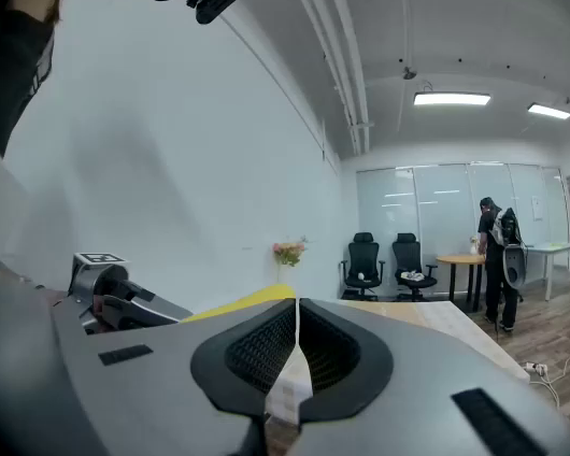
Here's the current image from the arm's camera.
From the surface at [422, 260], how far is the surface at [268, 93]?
approx 309.5cm
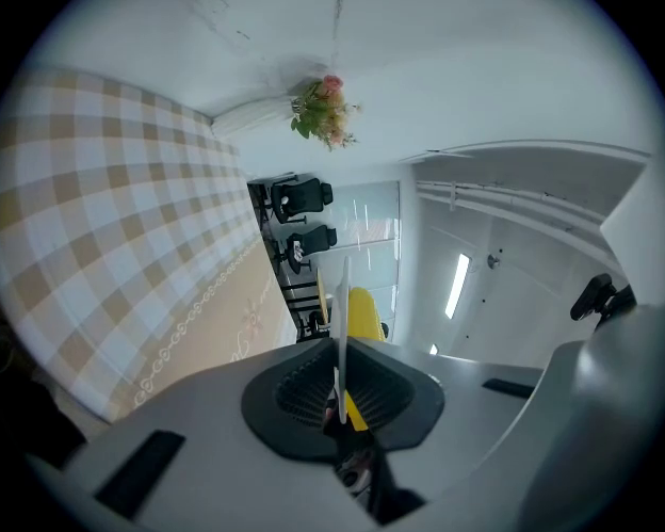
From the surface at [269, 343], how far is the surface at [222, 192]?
approx 46.0cm
